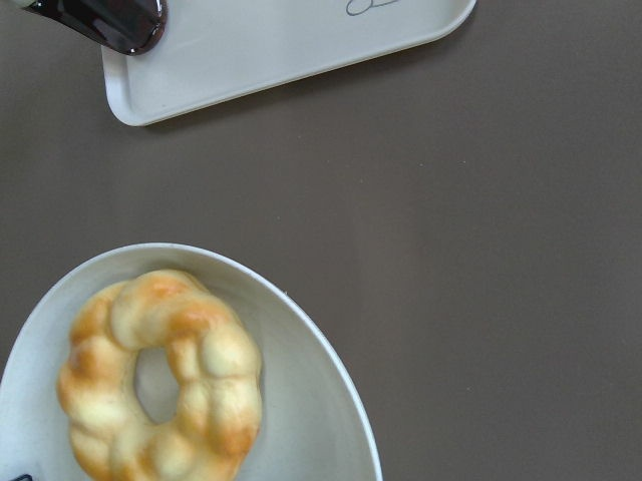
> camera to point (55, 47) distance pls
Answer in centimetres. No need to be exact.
44 centimetres
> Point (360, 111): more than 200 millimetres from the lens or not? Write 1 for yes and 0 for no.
1
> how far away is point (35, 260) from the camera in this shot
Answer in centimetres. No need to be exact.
46 centimetres
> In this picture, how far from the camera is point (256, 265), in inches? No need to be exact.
14 inches
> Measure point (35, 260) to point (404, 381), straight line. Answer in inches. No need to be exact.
15 inches
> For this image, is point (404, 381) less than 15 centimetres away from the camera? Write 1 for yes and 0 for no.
0
